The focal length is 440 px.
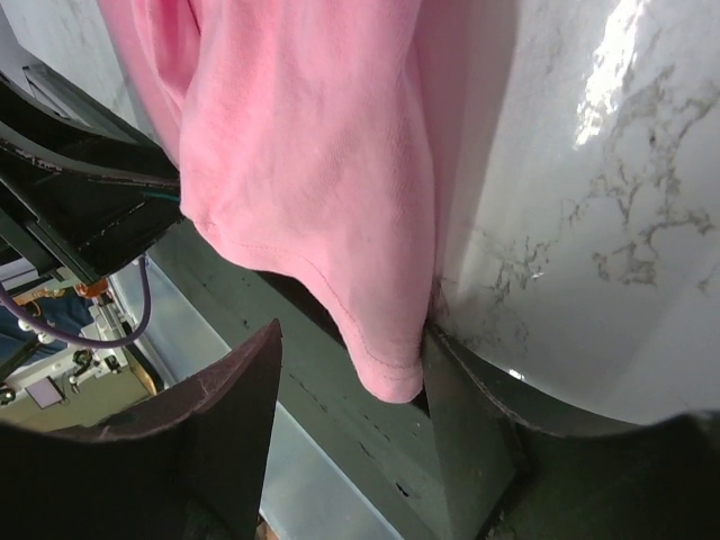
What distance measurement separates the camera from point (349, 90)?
0.341 ft

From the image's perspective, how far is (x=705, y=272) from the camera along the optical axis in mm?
79

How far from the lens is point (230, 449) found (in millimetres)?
87

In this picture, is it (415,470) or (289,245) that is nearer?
(289,245)

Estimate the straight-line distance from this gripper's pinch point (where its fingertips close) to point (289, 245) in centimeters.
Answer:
4.6

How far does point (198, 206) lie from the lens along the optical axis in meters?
0.196

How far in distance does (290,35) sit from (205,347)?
37.9 cm

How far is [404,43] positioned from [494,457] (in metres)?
0.083

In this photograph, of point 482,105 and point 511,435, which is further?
point 482,105

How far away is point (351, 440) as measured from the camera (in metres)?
0.241

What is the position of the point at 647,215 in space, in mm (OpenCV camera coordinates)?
(54, -10, 82)

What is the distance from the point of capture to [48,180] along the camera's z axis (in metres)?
0.217

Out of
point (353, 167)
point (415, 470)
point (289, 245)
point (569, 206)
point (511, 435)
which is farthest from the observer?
point (415, 470)

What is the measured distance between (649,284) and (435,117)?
0.198ft

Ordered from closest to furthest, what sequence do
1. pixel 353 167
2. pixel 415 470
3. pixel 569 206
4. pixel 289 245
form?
pixel 569 206, pixel 353 167, pixel 289 245, pixel 415 470

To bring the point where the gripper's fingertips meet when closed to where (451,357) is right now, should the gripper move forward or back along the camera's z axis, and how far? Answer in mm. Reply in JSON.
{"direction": "back", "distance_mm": 39}

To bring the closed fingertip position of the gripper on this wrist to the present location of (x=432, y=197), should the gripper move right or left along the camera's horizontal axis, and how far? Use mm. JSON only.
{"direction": "right", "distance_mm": 22}

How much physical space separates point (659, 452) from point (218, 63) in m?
0.149

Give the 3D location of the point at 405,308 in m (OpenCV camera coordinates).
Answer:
(0.015, 0.012, 0.135)

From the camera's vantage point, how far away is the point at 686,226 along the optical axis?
78 mm

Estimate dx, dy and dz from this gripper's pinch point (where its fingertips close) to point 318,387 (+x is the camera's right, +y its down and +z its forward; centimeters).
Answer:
(-2.0, 4.4, 9.6)

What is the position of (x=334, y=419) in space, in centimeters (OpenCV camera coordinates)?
(-1.3, 8.3, 24.7)

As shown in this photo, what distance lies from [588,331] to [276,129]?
0.338ft

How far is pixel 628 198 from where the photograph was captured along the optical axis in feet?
0.273

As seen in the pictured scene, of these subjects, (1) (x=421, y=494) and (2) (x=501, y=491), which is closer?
(2) (x=501, y=491)

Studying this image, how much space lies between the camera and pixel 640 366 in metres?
0.097

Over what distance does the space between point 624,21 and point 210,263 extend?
27.6cm
